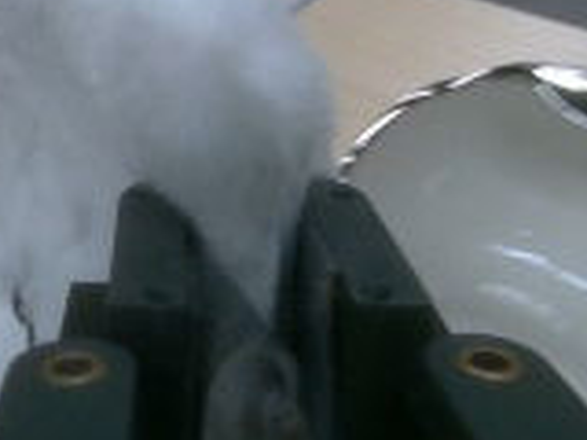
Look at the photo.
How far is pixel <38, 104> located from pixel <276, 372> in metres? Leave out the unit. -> 0.049
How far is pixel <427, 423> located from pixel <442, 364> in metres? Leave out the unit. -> 0.005
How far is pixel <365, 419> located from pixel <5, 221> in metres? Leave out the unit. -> 0.067
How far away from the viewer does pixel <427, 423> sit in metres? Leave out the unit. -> 0.074
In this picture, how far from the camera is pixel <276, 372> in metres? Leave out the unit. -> 0.091
